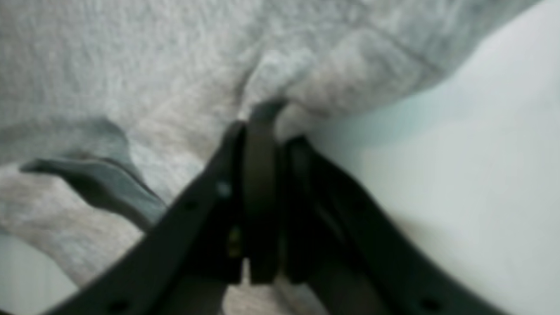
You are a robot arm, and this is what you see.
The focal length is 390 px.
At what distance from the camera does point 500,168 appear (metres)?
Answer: Around 0.093 m.
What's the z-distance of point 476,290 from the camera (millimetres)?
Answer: Around 100 mm.
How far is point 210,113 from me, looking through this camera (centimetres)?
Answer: Around 12.4 cm.
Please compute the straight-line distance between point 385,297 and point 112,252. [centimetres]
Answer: Around 10.8 cm.
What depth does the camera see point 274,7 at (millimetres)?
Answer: Around 106 mm.
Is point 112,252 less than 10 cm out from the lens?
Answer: No.
